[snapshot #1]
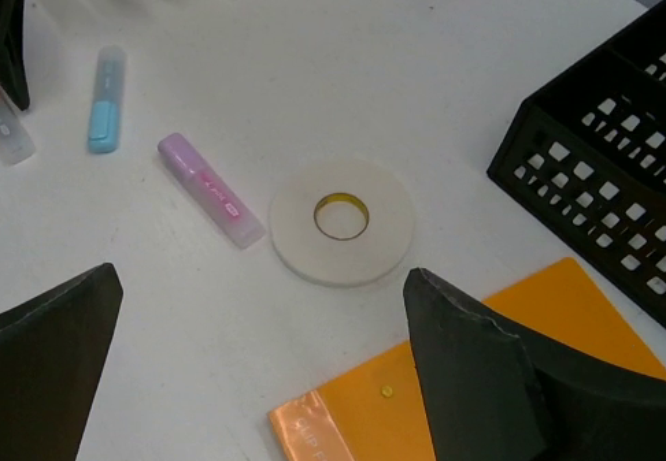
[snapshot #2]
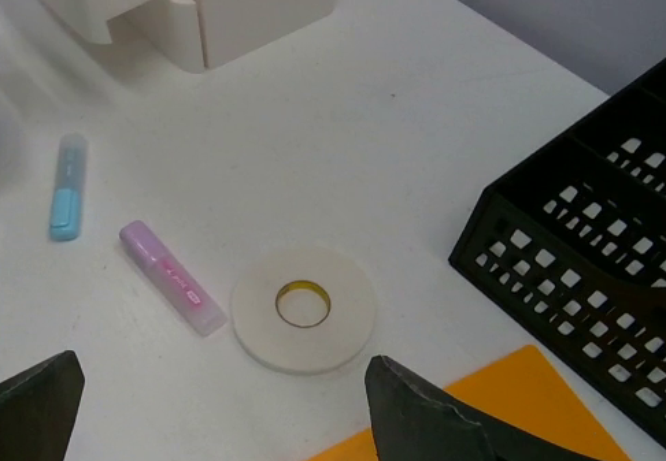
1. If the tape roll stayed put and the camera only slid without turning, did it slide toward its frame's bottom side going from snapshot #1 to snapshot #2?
no
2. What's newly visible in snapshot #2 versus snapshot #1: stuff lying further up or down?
up
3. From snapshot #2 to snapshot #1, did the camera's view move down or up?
down
